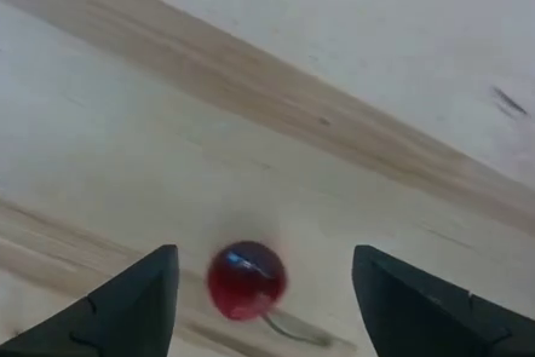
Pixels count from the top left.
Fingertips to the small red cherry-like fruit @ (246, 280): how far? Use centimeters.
From the fingertips, the distance to the small red cherry-like fruit @ (246, 280) comes to 1.1 cm.

